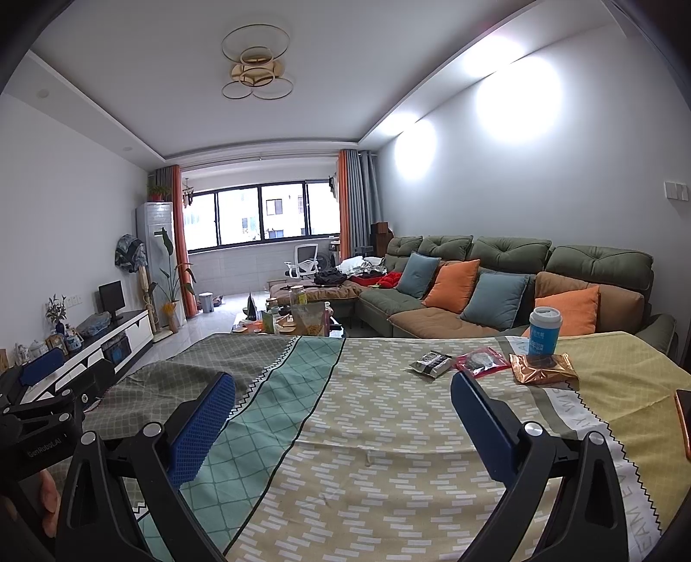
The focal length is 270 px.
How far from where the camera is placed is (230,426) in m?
0.254

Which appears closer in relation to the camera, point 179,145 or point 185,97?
point 185,97

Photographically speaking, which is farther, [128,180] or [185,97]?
[128,180]

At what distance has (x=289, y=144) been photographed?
3.213 metres

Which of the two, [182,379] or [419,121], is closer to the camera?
[182,379]

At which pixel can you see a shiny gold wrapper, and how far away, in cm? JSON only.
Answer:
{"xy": [543, 369], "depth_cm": 27.9}

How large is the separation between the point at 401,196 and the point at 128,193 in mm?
3675

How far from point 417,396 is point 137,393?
398 mm

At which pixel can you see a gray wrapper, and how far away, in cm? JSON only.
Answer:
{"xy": [430, 364], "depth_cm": 36.1}

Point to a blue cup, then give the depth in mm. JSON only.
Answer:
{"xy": [544, 330], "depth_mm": 318}

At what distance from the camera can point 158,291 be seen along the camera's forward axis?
2814 mm

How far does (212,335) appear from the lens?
1.748 feet

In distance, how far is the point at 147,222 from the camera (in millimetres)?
2635

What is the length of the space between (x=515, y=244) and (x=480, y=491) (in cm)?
177.8

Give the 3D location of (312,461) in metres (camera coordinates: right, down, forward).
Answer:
(-0.026, 0.151, 0.210)

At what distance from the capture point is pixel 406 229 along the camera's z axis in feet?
10.758

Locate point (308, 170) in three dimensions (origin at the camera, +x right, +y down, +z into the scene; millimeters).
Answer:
(-625, -2454, 4706)

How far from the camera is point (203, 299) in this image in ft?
12.124

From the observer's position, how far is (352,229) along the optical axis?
3892 millimetres

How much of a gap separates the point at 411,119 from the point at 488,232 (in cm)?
178.8

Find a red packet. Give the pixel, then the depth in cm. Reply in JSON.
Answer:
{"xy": [482, 362], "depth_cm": 35.5}
